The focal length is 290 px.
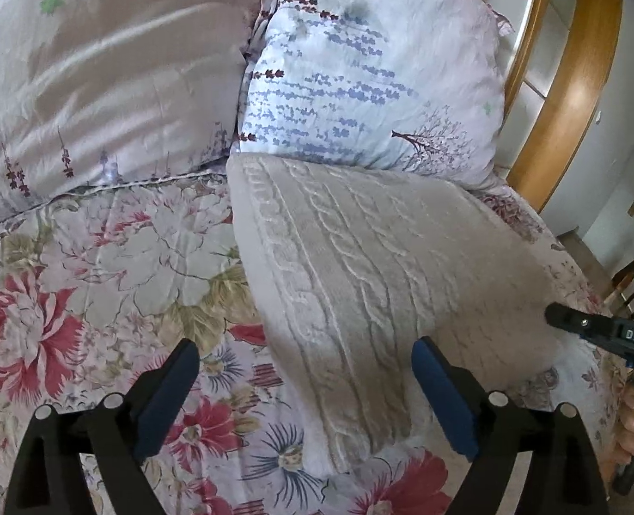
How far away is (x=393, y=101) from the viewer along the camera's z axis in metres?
0.26

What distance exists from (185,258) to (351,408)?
14.7cm

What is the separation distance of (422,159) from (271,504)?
34.6cm

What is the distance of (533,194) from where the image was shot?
1.24 m

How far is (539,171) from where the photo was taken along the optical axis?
45.83 inches

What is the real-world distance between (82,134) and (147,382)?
21.7 cm

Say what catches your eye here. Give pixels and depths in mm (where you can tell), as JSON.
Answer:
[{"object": "cream cable-knit sweater", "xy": [368, 270]}, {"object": "floral bedspread", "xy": [91, 279], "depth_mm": 149}]

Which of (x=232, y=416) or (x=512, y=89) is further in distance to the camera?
(x=512, y=89)

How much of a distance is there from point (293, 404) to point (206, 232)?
0.460 feet

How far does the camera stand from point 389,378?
116 mm

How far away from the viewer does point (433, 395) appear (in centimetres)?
9.0

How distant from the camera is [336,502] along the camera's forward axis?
0.10 m

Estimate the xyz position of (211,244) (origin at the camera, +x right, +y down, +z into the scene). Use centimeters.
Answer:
(-7.8, -1.0, 20.0)

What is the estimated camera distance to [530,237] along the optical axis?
0.36 metres

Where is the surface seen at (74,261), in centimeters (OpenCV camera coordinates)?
(-17.9, 0.1, 15.3)

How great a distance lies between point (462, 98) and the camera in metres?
0.28

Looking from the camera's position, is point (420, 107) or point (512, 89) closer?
point (420, 107)

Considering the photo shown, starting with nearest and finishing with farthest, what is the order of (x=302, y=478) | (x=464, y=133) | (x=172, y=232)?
(x=302, y=478)
(x=172, y=232)
(x=464, y=133)
